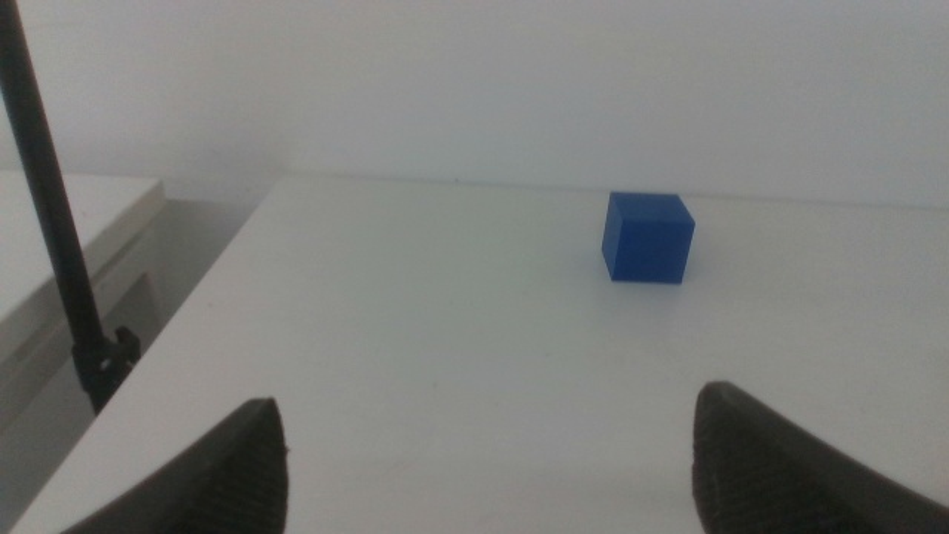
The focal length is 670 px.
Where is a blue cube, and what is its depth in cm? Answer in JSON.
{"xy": [650, 223], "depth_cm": 46.2}
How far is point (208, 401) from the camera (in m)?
0.370
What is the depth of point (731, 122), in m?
0.599
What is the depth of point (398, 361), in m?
0.405
